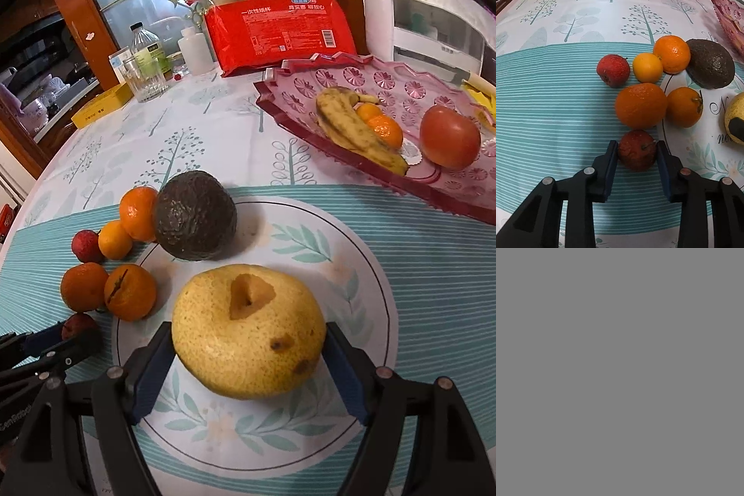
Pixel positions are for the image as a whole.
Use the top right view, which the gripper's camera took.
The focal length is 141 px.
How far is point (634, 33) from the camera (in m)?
0.19
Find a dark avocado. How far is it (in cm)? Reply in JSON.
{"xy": [709, 64], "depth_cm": 13.1}
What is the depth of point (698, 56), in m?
0.14
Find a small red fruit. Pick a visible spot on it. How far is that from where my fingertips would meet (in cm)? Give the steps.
Where the fingertips would meet: pixel (634, 145), depth ≈ 13.1 cm
Small red fruit: pixel (637, 153), depth ≈ 10.3 cm
Ahead = object depth - fingertip depth = 10.3 - 13.1 = -2.8 cm
Right of the fingertips ≈ 0.2 cm
Down from the fingertips ≈ -0.1 cm
Straight-line distance = √(ahead² + right² + down²) = √((-2.8)² + 0.2² + (-0.1)²) = 2.8 cm
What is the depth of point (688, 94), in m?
0.12
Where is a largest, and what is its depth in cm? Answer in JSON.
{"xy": [641, 105], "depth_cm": 10.6}
